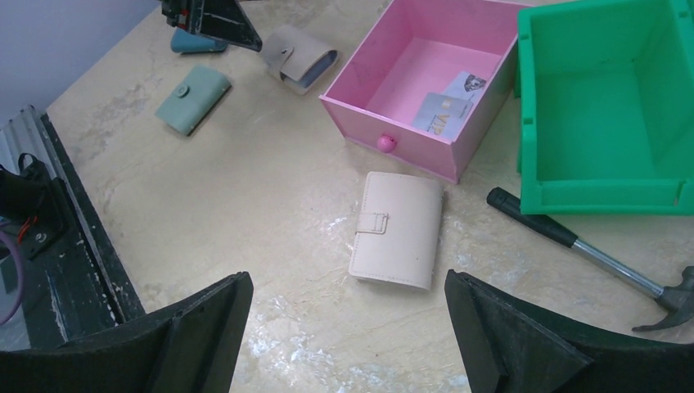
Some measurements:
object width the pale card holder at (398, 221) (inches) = 2.9
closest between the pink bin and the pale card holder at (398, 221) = pale card holder
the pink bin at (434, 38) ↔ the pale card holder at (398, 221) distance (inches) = 9.9
